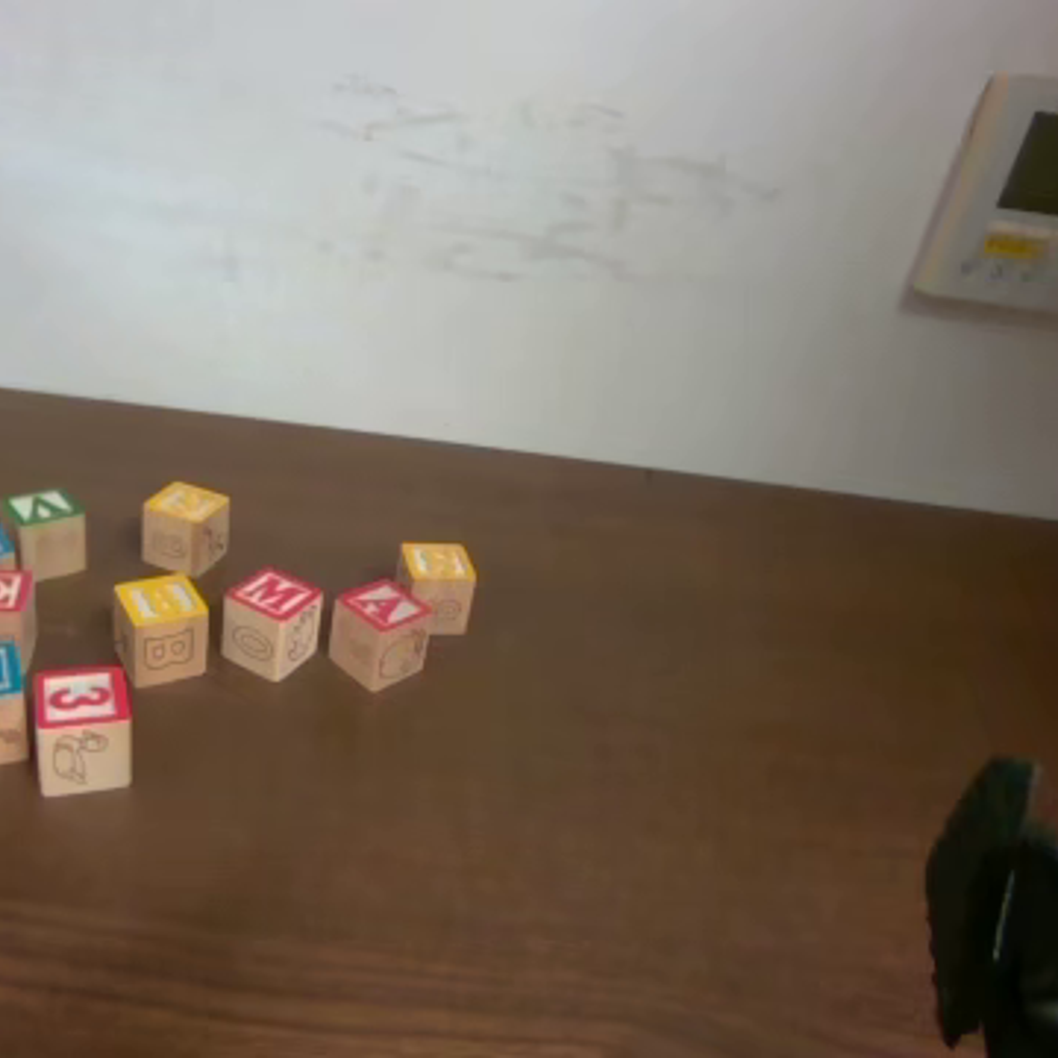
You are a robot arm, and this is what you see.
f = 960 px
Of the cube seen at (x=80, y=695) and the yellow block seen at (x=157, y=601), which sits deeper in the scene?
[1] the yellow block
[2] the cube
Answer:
[1]
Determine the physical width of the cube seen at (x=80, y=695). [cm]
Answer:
3.1 centimetres
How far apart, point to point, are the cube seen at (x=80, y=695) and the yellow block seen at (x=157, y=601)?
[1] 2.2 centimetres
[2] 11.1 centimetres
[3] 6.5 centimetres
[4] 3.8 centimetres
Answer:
[3]
